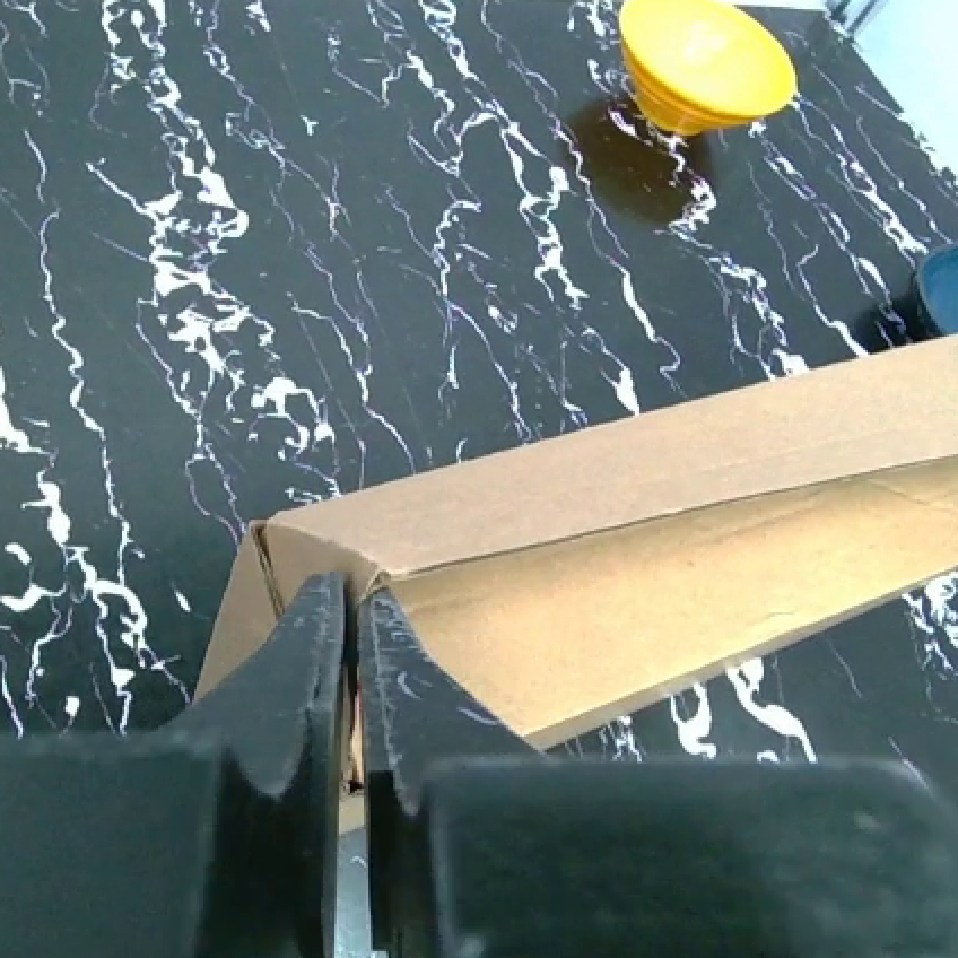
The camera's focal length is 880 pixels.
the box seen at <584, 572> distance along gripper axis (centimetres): 3.2
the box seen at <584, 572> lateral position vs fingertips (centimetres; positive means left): -5.0
